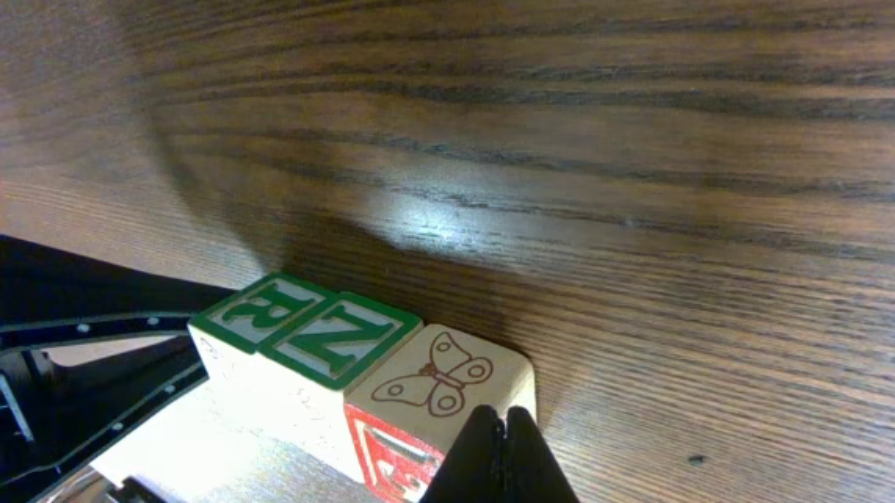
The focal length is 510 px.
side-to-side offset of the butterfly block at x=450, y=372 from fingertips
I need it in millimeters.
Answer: left: 10
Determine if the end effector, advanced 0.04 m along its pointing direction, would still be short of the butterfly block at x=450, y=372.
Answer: no
